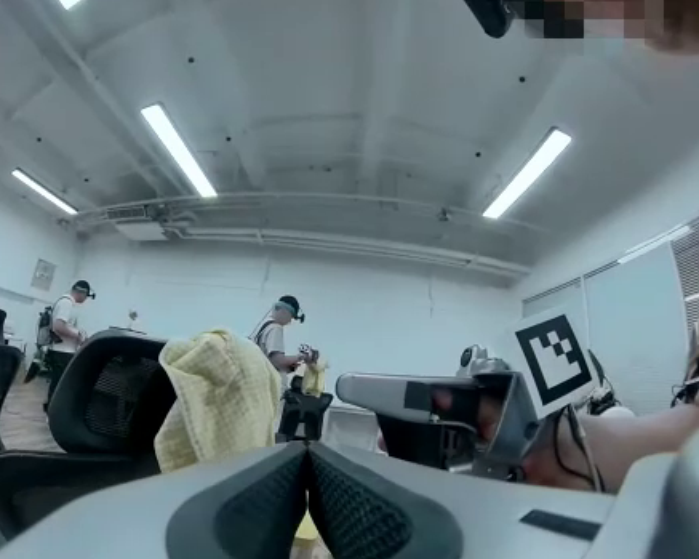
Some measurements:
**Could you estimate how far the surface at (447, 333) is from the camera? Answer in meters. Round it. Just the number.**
3.5

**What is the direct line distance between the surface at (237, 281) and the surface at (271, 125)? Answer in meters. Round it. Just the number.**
2.2

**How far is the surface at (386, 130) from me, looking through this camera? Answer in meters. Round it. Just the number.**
2.7

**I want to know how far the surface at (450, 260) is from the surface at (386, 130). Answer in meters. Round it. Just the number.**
1.9

